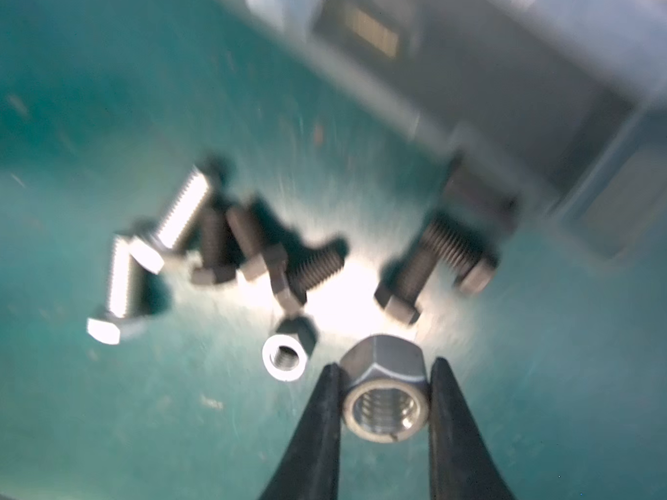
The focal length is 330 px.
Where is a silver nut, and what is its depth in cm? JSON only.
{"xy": [386, 405], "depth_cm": 9.1}
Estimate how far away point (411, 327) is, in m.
0.175
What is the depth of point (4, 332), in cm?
20.5
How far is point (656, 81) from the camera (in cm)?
12.4
